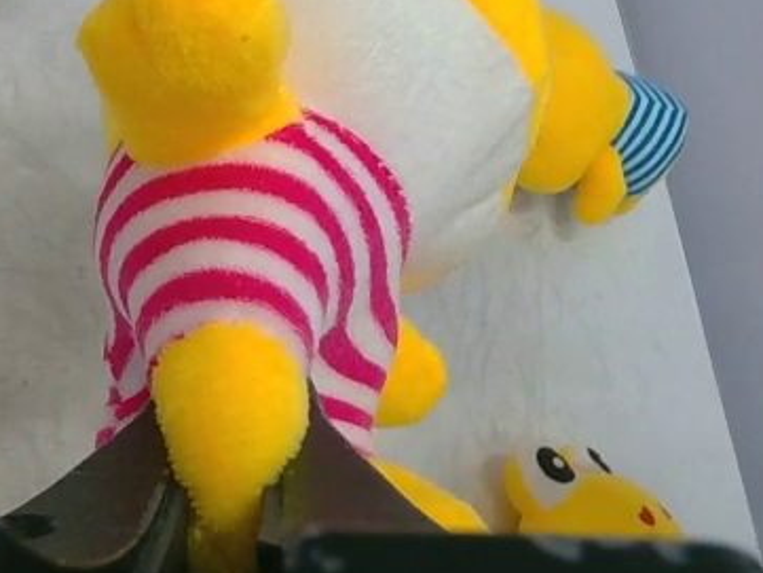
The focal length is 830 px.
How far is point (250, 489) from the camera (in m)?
0.09
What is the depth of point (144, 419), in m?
0.11
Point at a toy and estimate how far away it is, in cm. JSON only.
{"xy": [565, 489], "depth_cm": 43.4}
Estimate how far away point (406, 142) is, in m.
0.15
